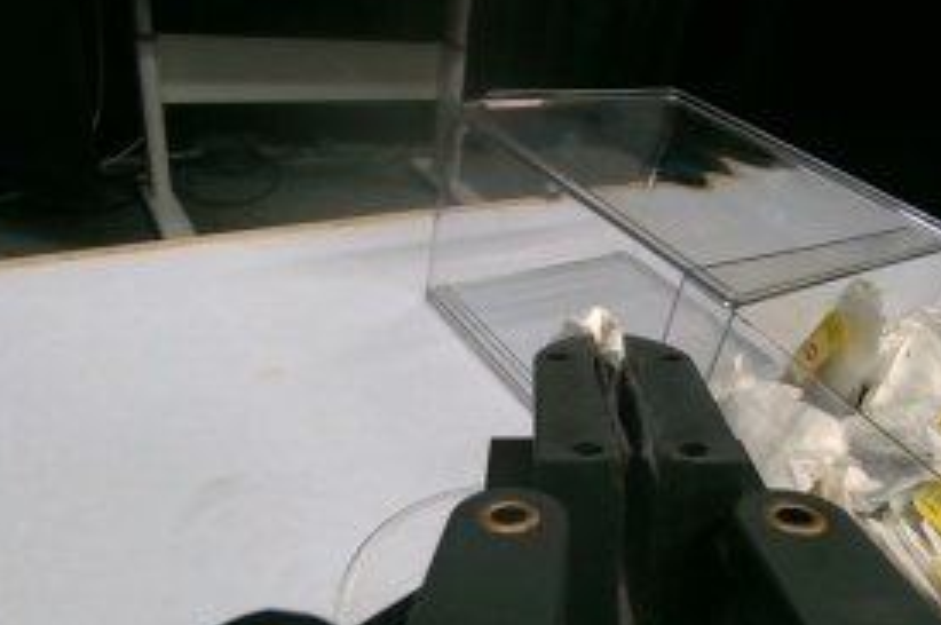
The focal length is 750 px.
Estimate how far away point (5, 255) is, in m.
1.475
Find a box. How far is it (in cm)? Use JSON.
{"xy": [705, 218], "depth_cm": 42.8}
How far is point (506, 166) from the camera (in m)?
0.322
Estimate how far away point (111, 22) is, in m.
1.596
